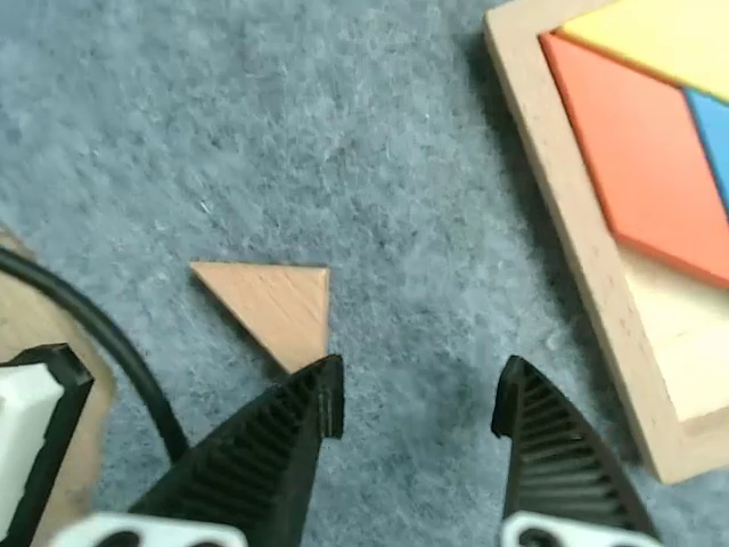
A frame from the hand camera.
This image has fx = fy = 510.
### How far away does point column 554, row 450 sit from the point where this was shot? Use a full sentence.
The estimated depth of point column 554, row 450 from the camera is 9.2 centimeters.

### Hey, which is nearer the camera, point column 498, row 145 or point column 638, row 530? Use a full sentence.
For point column 498, row 145 versus point column 638, row 530, closer to the camera is point column 638, row 530.

### So how far away from us is the plain wood triangle at column 271, row 309 in this picture? Use a full sentence.
Judging by eye, the plain wood triangle at column 271, row 309 is 12.8 centimeters from the camera.

### Distance from the plain wood triangle at column 271, row 309 to point column 498, row 145? Use a full sentence.
Measured in 3D, the distance from point column 498, row 145 to the plain wood triangle at column 271, row 309 is 7.0 centimeters.

### Give me the range from the camera to point column 328, row 203. Use a full sentence.
Point column 328, row 203 is at a depth of 13.1 centimeters.

### I'm checking: point column 204, row 405 further than 7 centimeters from the camera? Answer yes or no.
Yes

### Tell me how far into the scene point column 600, row 364 sits, measured from the camera. Use a full sentence.
Relative to the camera, point column 600, row 364 sits at a depth of 13.2 centimeters.

### Please determine how far apart point column 548, row 172 and point column 638, row 530 are. Use a full sentence.
The Euclidean distance from point column 548, row 172 to point column 638, row 530 measures 7.6 centimeters.

